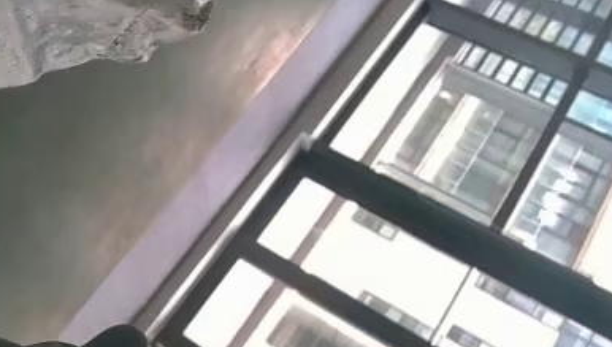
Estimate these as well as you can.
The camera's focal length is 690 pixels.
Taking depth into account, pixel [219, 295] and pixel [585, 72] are 223 cm apart.
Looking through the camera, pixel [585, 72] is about 375 cm away.
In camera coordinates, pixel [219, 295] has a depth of 304 cm.
